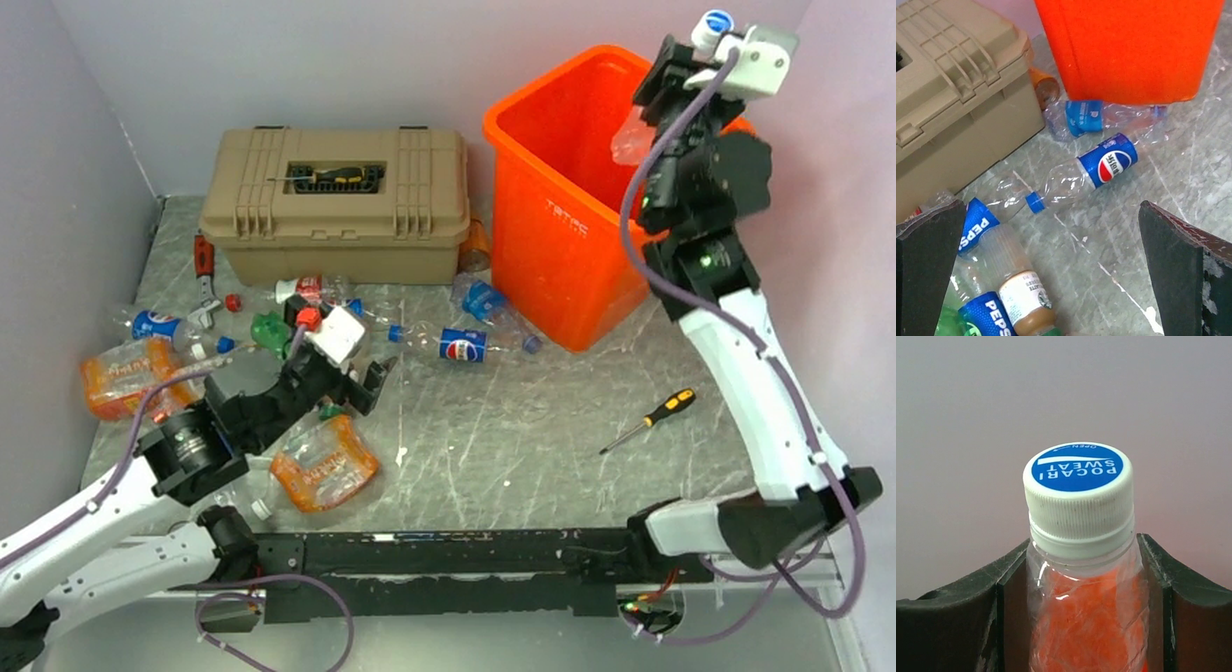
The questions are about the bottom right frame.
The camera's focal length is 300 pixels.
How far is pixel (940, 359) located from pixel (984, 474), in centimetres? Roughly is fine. 17cm
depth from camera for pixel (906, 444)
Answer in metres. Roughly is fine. 0.49m
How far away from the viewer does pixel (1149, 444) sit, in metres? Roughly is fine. 0.50m
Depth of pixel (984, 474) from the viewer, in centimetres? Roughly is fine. 51cm
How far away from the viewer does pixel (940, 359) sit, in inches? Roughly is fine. 17in
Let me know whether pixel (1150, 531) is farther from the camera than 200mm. yep
